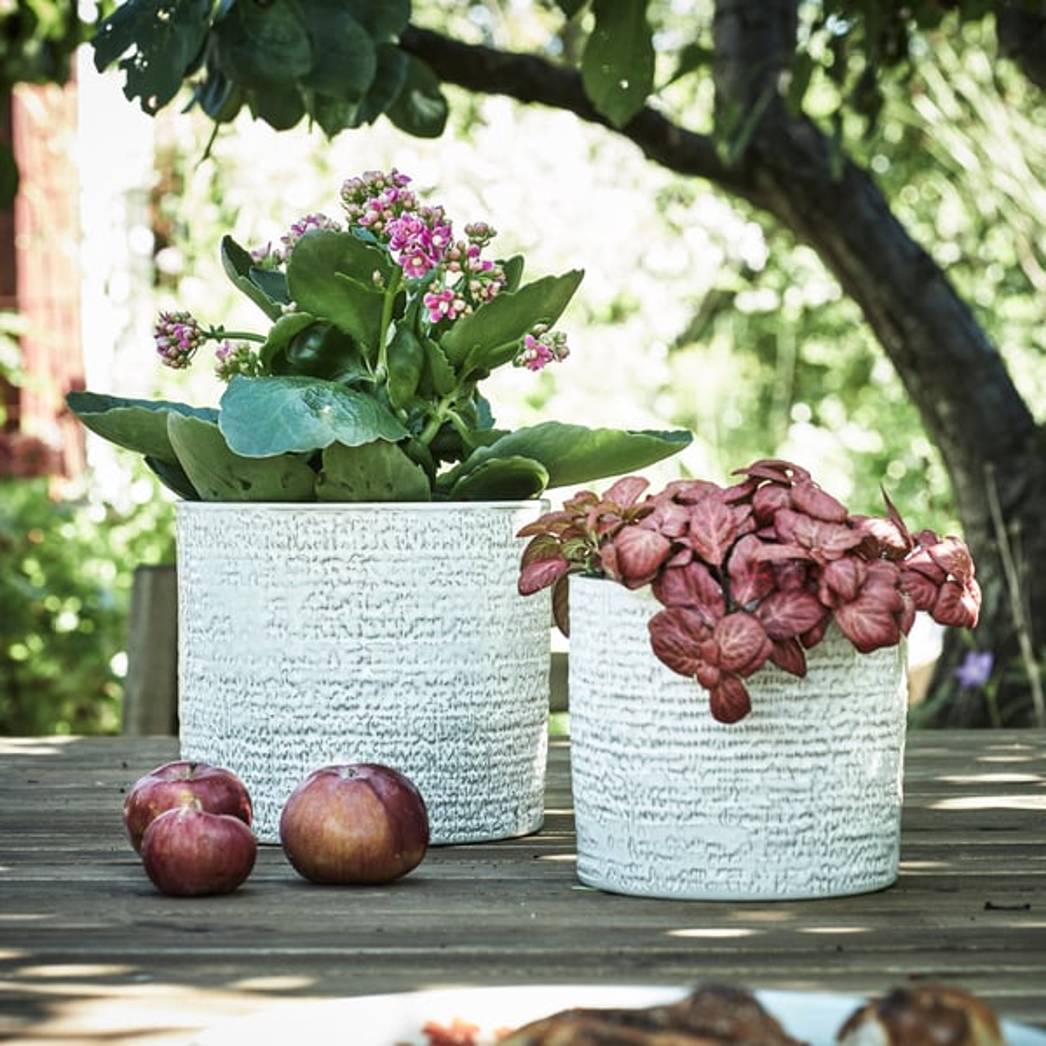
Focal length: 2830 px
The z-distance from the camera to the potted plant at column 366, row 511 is 143 cm.
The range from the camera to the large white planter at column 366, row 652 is 143 cm.
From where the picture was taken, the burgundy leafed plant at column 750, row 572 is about 126 cm away.
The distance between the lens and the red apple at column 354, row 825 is 131 cm.
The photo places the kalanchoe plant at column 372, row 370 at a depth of 146 cm.
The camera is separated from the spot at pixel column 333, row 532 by 143 cm.
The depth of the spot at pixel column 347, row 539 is 143 cm.
